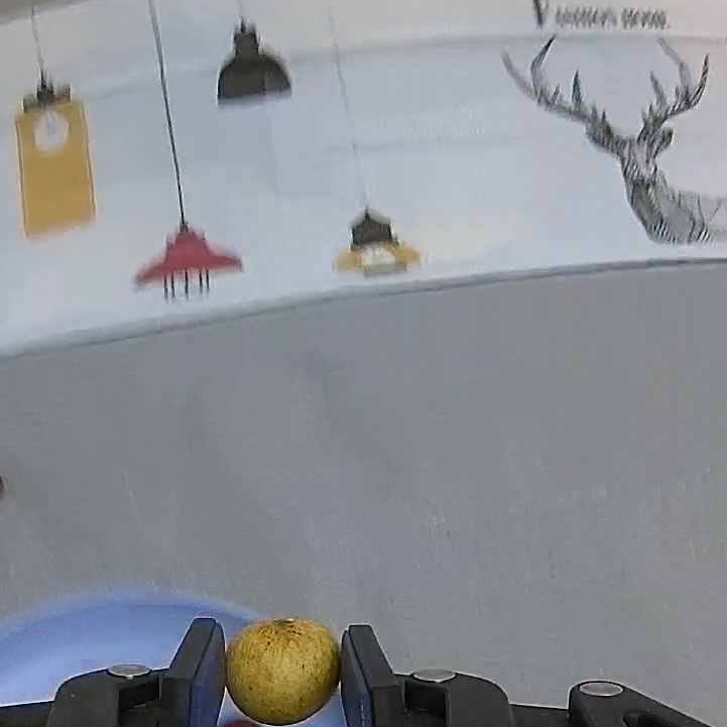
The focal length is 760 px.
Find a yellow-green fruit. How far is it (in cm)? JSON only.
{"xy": [281, 669], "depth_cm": 13.3}
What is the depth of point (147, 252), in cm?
55.0
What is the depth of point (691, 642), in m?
0.267
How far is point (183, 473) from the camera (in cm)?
39.0
